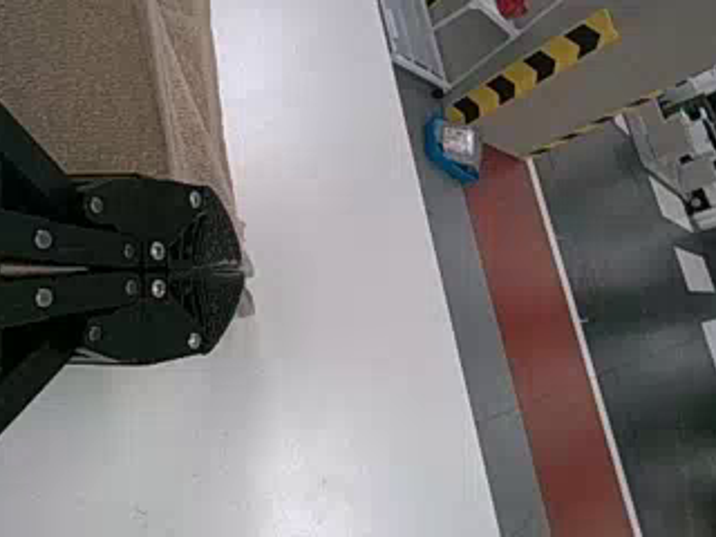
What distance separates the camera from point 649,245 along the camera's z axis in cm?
463.2

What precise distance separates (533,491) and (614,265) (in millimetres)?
2316

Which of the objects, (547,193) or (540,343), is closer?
(540,343)

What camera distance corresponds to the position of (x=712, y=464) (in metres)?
3.83

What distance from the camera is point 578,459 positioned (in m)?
2.22

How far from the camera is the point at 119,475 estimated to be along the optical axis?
21.6cm

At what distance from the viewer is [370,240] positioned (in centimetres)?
37.4

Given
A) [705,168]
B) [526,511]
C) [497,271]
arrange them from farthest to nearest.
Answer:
[705,168]
[497,271]
[526,511]

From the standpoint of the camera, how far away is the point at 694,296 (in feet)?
17.81

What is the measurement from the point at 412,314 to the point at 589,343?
2.75 m

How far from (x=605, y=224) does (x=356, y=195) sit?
3.90 m

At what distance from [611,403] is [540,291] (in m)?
0.90

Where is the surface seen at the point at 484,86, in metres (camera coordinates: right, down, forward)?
(0.568, -0.816, 2.119)

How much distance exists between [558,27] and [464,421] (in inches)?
77.72

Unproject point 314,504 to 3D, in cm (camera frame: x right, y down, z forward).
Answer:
(-2.3, 13.1, 27.3)

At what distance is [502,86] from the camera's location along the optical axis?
207.7 cm

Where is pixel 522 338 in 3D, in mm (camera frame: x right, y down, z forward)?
(764, 327, 2188)

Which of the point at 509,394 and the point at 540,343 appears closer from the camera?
the point at 509,394

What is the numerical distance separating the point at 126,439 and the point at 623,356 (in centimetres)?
348.0

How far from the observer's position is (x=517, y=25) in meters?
1.90

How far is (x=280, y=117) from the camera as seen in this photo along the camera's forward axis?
1.146ft

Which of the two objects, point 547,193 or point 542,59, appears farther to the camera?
point 547,193

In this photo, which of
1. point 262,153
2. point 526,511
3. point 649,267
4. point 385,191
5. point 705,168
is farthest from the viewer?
point 705,168
